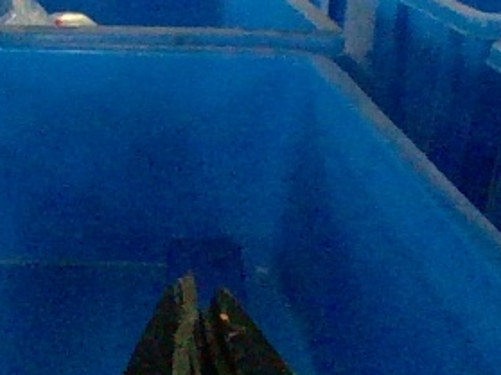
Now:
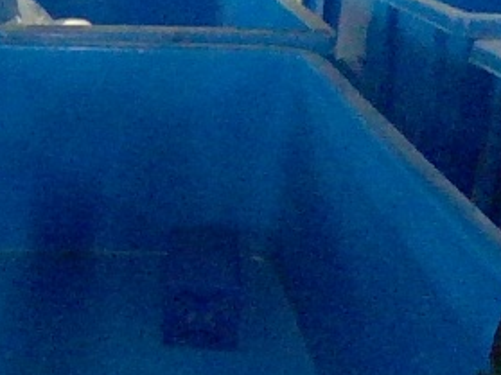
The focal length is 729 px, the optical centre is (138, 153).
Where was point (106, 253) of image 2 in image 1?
[103, 266]
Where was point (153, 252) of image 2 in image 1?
[152, 264]
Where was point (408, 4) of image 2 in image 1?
[419, 2]
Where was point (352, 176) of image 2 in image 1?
[366, 195]
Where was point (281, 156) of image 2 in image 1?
[287, 166]
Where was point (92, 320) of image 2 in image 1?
[88, 339]
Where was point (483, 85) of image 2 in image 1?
out of view
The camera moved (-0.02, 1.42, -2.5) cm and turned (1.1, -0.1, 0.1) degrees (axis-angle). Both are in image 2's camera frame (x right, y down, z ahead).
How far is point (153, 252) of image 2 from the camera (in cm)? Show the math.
In image 1: (152, 264)
Lens distortion: small
Without the rotation = (152, 264) rotated by (-1.1, 0.1, -0.1) degrees = (154, 278)
Disparity in y = 278 - 252 = 26 px
Pixels from centre = 278 - 153 = 125 px
Depth = (focal length * move down - pixels from centre * move ahead) / disparity = (729 * 1.42 - 125 * (-2.5)) / 26 = (1035.18 - (-312.5)) / 26 = 1347.68 / 26 = 51.8 cm
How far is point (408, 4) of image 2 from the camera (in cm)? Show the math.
In image 1: (419, 2)
Lens distortion: small
Without the rotation = (419, 2) rotated by (-1.1, 0.1, -0.1) degrees = (419, 16)
Disparity in y = 16 - 4 = 12 px
Pixels from centre = 16 - 153 = -137 px
Depth = (focal length * move down - pixels from centre * move ahead) / disparity = (729 * 1.42 - (-137) * (-2.5)) / 12 = (1035.18 - 342.5) / 12 = 692.68 / 12 = 57.7 cm
